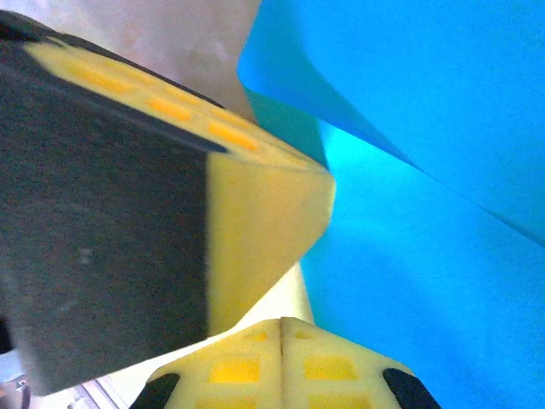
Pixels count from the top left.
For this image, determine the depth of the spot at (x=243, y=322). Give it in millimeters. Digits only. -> 118
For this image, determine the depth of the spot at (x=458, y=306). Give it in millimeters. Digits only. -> 72
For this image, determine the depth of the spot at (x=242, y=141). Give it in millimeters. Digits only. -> 63
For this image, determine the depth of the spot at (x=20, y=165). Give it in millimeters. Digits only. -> 41
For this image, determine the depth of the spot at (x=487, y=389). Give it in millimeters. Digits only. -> 72
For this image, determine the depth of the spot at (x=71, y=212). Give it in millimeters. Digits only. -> 45
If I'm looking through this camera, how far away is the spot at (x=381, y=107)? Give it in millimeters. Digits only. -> 71
